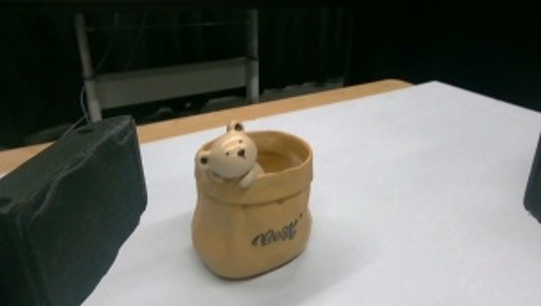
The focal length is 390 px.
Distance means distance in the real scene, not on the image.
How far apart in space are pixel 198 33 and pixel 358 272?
2009 mm

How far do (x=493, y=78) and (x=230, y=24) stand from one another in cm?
144.8

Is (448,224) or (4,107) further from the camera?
(4,107)

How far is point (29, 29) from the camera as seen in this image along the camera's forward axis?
5.982 feet

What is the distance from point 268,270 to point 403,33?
141.1 cm

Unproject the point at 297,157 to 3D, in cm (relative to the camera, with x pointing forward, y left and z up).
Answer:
(28.7, -2.0, -0.3)

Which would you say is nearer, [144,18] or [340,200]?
[340,200]

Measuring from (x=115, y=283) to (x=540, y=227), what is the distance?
336 mm

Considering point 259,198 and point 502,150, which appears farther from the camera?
point 502,150

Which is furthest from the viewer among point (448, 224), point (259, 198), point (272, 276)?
point (448, 224)

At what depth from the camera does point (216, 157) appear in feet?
0.73

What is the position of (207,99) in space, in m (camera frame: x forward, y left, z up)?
(2.435, 0.378, 0.326)

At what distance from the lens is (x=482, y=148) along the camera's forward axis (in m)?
0.46

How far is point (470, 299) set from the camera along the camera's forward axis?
24.7 cm

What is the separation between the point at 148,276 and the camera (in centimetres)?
27.2

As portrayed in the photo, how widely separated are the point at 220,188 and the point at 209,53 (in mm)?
2048

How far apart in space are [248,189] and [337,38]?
2706 millimetres

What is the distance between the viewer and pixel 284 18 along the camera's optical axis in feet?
8.17

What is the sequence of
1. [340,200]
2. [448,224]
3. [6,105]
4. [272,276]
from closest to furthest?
[272,276] < [448,224] < [340,200] < [6,105]

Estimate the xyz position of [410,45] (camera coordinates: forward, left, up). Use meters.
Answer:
(1.439, -0.537, 0.409)

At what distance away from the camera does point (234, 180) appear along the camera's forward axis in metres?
0.23

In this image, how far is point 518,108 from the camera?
0.60 metres

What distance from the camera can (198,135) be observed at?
1.577ft
